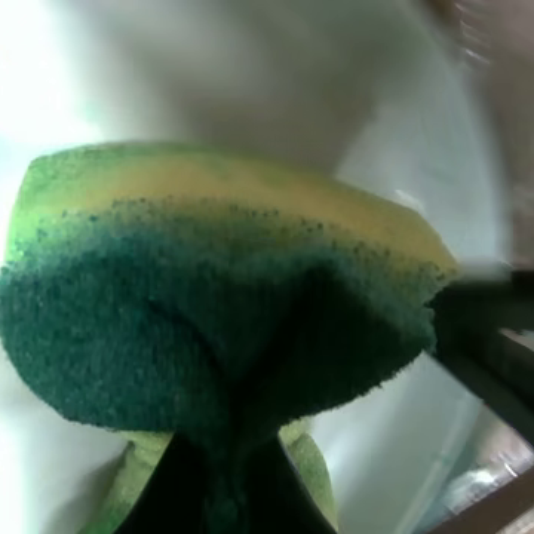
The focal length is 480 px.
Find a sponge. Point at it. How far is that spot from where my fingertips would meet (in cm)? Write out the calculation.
Where the fingertips would meet: at (224, 438), depth ≈ 9.5 cm
Sponge: at (220, 282), depth ≈ 10.1 cm
Ahead = object depth − fingertip depth = 10.1 − 9.5 = 0.6 cm
Right of the fingertips ≈ -0.1 cm
Down from the fingertips ≈ -3.1 cm
Distance = √(ahead² + right² + down²) = √(0.6² + (-0.1)² + (-3.1)²) = 3.2 cm
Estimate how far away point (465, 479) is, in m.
0.201
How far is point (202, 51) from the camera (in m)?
0.092
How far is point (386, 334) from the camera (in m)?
0.116
